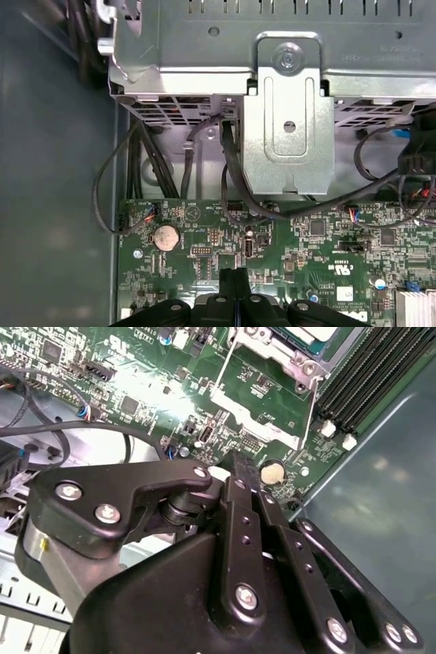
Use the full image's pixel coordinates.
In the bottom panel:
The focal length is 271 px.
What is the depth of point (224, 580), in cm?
6.7
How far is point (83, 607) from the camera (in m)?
0.056
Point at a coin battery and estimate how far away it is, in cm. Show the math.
Pixel: (272, 471)
Opposite edges: (267, 460), (276, 484)
Span in pixels = sqrt((276 - 267)^2 + (484 - 460)^2) = 26 px
True span: about 2.2 cm
Distance from the camera = focal length * true span / span in pixels = 271 * 2.2 / 26 = 22.9 cm
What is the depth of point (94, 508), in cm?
7.3
